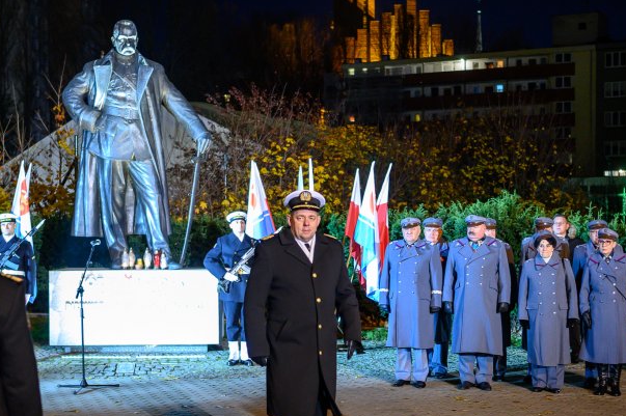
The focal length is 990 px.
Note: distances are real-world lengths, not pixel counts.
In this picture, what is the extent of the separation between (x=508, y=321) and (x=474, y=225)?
160 centimetres

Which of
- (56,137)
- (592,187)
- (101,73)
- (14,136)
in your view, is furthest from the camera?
(592,187)

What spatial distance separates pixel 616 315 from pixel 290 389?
18.8 ft

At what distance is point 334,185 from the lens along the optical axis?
2789 centimetres

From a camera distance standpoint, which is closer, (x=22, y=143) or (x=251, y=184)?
(x=251, y=184)

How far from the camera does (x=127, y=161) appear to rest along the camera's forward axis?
1487 centimetres

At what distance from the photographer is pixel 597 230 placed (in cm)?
1209

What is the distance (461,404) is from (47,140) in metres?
20.2

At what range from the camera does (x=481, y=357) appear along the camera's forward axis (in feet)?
39.2

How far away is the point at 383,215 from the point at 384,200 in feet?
0.75

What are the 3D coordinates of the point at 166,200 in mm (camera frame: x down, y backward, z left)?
(-112, -15143, 2244)

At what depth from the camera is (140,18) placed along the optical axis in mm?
46948

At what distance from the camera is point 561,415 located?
33.6 feet

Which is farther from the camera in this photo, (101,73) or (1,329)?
(101,73)

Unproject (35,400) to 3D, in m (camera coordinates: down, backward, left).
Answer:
(0.86, -4.39, 1.24)

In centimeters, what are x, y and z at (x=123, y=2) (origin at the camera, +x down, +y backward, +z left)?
(-991, -4749, 915)

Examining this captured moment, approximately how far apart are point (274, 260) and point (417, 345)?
5014 mm

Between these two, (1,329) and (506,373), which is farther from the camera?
(506,373)

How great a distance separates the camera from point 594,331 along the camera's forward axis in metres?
11.7

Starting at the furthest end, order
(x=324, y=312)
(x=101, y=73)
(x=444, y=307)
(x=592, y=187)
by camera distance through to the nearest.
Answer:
(x=592, y=187) > (x=101, y=73) > (x=444, y=307) > (x=324, y=312)

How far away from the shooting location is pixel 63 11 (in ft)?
186

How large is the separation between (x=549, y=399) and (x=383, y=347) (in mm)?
5110

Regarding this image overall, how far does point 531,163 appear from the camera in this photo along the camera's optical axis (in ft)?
123
